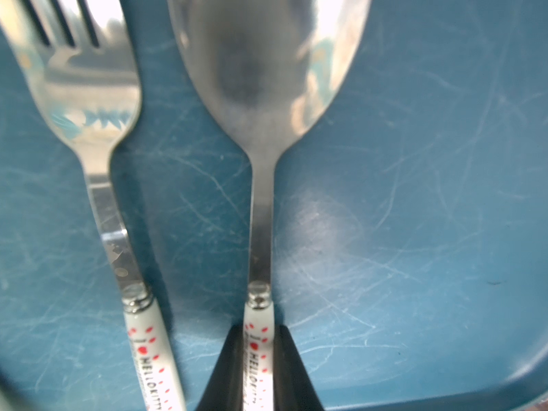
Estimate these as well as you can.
> Which lies at a shorter distance from the camera: the fork at 85,106 or the blue tray at 427,178?
The fork.
> Please identify which of point 238,366 and point 471,389 is nearest the camera.
Point 238,366.
> I wonder if point 480,332 is further away from the camera than point 20,269. Answer yes or no.
Yes.
